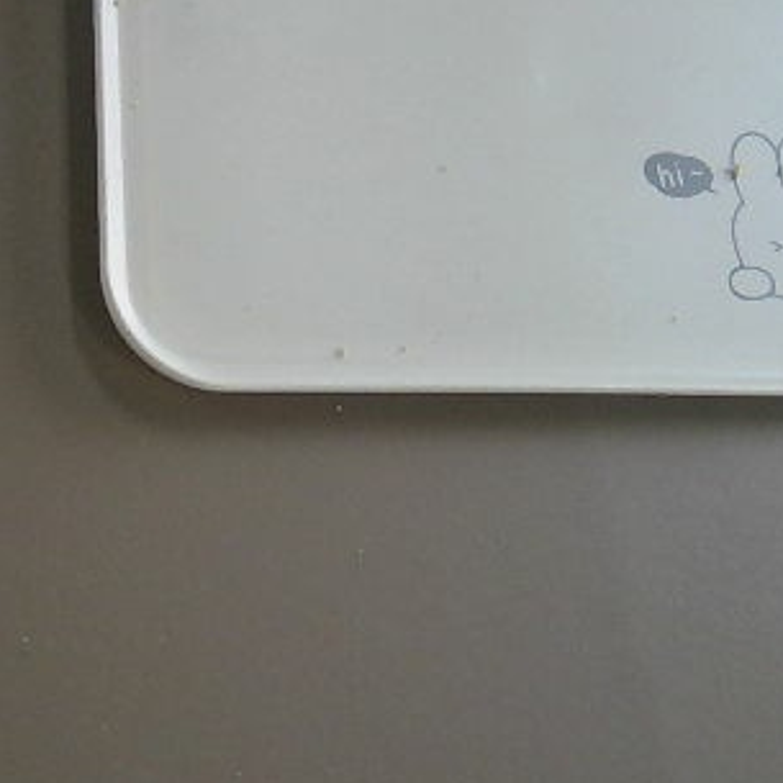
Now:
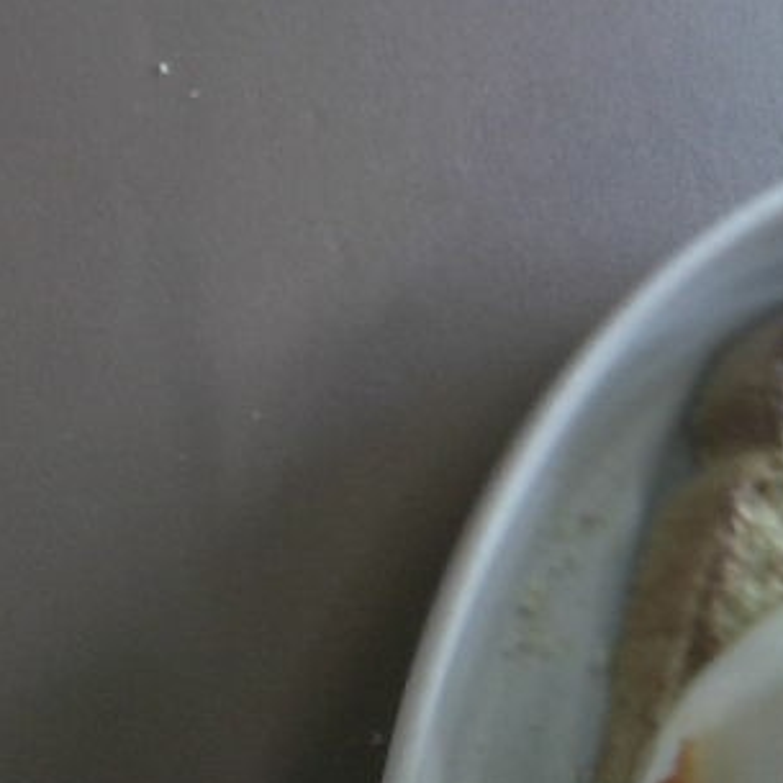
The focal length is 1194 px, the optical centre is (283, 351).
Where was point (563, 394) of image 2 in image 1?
out of view
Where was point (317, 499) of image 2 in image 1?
out of view
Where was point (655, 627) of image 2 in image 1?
out of view
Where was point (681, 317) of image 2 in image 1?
out of view
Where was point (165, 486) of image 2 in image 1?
out of view
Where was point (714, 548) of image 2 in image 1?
out of view
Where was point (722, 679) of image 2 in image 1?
out of view
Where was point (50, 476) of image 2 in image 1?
out of view
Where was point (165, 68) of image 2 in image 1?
out of view
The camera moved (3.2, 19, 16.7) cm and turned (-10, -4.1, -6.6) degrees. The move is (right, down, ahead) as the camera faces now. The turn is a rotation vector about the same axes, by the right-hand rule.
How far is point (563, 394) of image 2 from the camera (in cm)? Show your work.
Match in image 1: out of view, so can't triangulate
Depth by eye: about 17.1 cm
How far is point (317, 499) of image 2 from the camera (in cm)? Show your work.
Match in image 1: out of view, so can't triangulate
Depth by eye: about 16.4 cm
